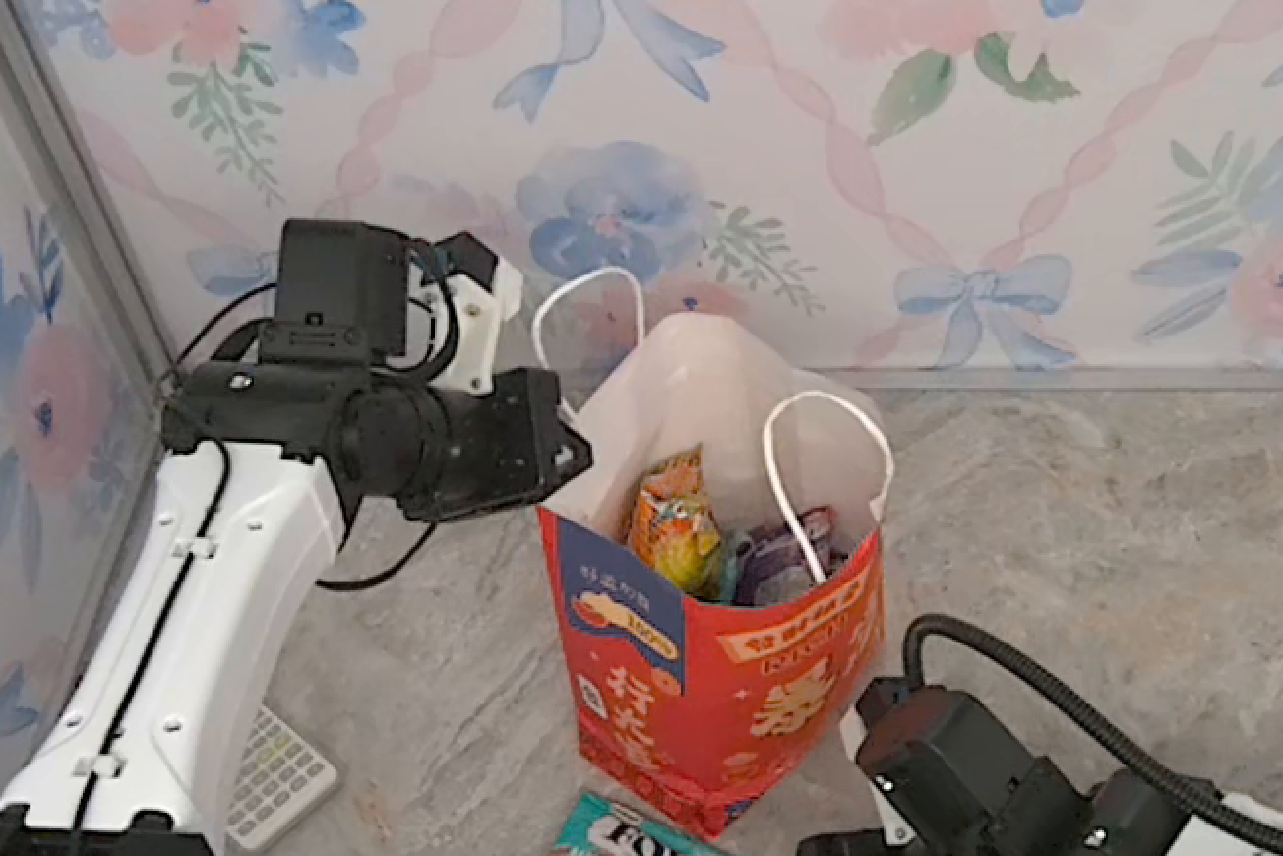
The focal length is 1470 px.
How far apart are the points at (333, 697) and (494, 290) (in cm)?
38.8
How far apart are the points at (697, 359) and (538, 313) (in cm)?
13.7
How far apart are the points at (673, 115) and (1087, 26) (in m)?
0.300
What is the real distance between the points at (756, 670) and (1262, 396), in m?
0.612
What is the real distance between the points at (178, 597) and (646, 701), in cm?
36.9
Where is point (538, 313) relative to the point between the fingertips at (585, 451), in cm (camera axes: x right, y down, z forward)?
-1.7, -7.1, -6.1
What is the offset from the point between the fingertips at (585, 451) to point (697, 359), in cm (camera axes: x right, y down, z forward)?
6.3, -6.0, 4.9
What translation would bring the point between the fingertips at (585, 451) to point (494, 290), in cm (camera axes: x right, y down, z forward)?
-4.0, -8.3, -6.4
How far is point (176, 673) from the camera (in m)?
0.511
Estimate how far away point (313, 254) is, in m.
0.663
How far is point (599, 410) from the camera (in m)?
0.866
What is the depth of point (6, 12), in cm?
97.8
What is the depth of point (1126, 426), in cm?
121.2
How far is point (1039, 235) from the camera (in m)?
1.165
